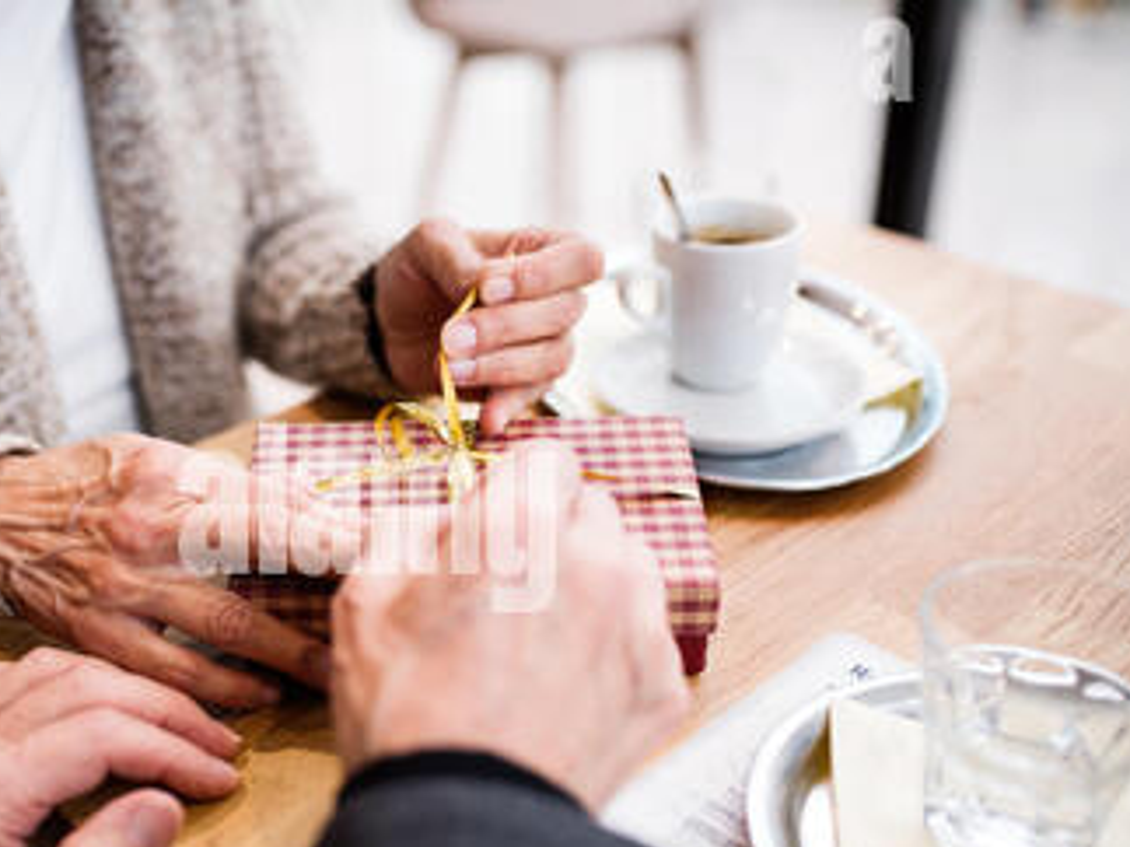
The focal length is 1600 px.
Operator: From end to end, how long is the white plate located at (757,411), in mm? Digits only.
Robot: 133
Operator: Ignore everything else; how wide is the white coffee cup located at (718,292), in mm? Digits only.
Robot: 79
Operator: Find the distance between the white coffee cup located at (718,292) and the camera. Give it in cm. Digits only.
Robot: 75.8
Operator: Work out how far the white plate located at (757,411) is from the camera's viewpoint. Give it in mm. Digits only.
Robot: 773
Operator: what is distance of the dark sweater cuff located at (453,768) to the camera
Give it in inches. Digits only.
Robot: 19.9
